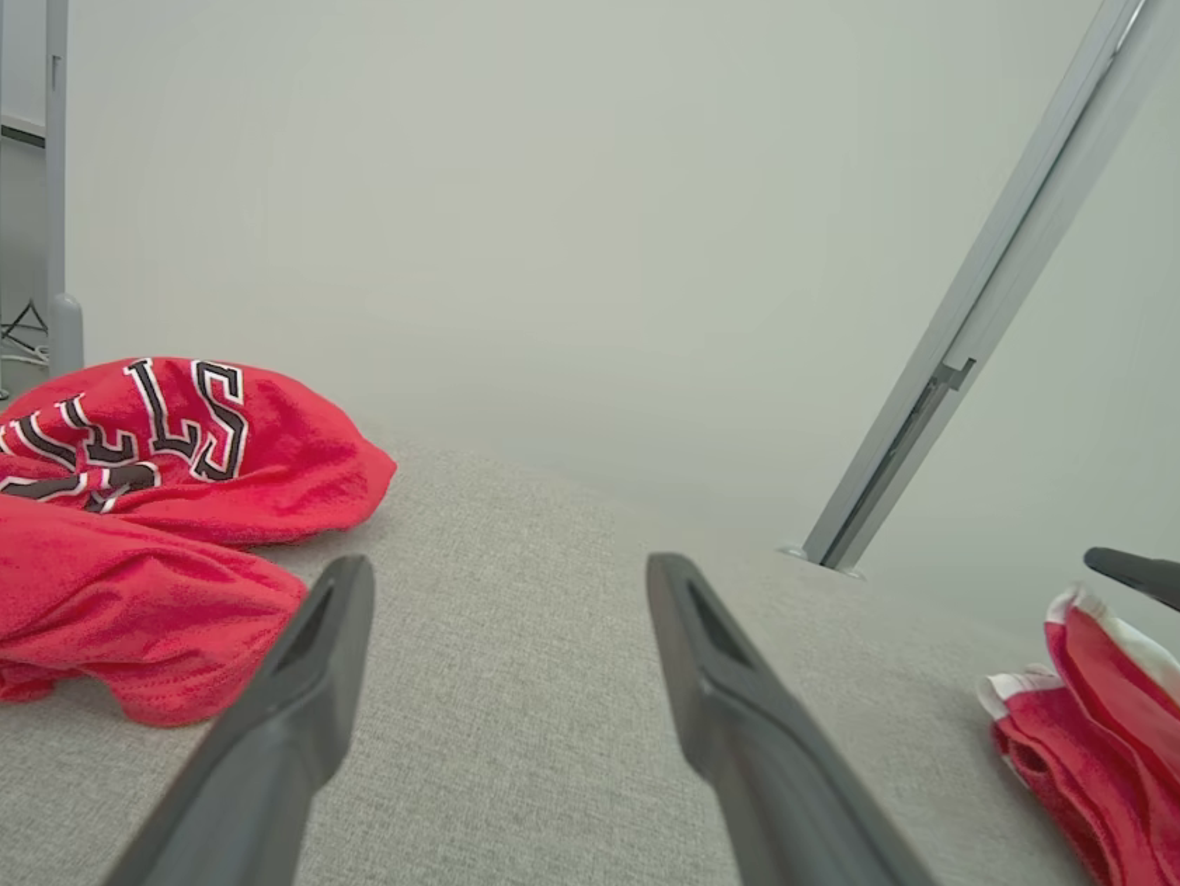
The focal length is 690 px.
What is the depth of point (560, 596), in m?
0.345
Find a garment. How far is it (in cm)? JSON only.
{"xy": [10, 562], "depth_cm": 19.7}
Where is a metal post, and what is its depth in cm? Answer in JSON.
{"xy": [1107, 77], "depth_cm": 57.7}
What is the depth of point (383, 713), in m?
0.251
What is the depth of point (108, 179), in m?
0.768
